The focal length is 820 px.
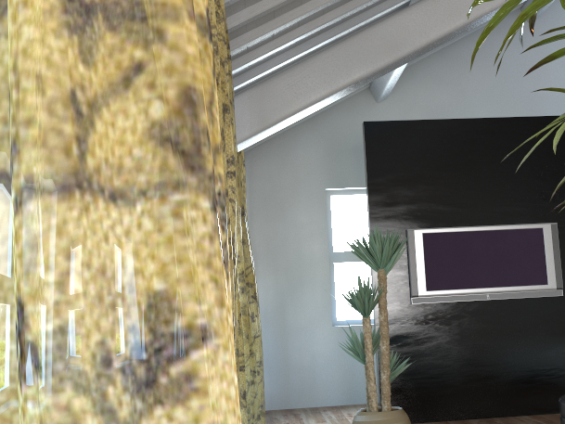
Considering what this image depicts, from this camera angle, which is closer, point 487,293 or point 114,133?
point 487,293

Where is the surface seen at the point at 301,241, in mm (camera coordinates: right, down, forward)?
(209, 313, 8742)

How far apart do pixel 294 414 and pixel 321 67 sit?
12.6 ft

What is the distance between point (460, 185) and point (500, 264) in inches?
30.5

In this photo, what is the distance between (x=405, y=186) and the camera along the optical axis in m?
7.14

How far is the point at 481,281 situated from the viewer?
700 cm

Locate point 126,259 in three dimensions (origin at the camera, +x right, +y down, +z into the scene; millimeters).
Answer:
(-2336, 707, 12642)

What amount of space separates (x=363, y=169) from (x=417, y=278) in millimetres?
2147

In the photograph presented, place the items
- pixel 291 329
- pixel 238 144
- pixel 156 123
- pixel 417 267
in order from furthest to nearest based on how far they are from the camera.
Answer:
pixel 156 123 > pixel 291 329 > pixel 417 267 > pixel 238 144

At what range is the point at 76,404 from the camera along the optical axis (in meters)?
12.4

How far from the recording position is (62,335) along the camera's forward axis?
42.1ft

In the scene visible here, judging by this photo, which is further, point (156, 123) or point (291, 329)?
point (156, 123)

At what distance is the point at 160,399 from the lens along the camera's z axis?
43.6ft

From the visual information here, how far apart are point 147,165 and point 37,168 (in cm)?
448

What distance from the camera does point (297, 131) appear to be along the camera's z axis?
889 cm

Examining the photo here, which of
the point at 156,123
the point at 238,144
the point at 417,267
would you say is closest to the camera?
the point at 238,144

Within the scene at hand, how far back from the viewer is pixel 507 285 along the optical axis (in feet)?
23.0

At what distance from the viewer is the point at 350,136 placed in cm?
889

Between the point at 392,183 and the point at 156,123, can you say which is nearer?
the point at 392,183

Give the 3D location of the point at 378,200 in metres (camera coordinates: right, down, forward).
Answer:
(0.83, -0.10, 7.12)

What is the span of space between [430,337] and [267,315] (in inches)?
85.3

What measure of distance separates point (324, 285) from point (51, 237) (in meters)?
5.81

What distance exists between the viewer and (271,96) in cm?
557
